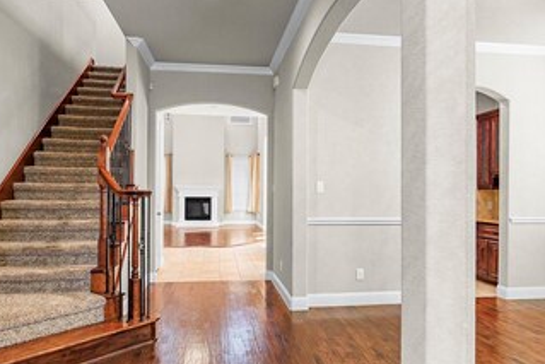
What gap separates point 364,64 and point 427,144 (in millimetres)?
3324

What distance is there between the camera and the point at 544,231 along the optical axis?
4.91 metres

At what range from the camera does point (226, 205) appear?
14.0 meters

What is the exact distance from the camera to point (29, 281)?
3363 millimetres

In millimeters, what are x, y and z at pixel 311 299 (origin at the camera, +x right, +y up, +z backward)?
(405, -1212, -4502)

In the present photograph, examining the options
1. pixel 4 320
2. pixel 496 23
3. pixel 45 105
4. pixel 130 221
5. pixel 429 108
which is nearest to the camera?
pixel 429 108

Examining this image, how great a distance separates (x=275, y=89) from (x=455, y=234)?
432cm

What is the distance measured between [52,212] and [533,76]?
5210mm

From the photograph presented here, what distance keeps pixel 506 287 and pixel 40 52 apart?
5750 mm

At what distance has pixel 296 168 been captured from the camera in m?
4.32

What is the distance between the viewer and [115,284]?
3.36 metres

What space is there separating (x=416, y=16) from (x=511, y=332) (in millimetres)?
3174

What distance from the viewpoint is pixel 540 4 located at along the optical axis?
12.5 feet

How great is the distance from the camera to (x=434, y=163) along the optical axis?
156 cm

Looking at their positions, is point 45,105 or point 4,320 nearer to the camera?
point 4,320

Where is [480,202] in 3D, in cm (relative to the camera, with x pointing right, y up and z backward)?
(280, -28, -594)

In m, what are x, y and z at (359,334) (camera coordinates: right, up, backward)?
(0.73, -1.27, -3.65)

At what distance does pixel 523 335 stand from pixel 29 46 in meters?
5.41

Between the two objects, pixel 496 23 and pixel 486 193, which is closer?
pixel 496 23

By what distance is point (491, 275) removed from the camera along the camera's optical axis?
556 cm

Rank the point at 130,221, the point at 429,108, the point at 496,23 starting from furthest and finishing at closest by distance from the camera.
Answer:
the point at 496,23
the point at 130,221
the point at 429,108

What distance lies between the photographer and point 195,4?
3.82 m

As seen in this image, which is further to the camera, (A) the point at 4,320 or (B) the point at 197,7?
(B) the point at 197,7
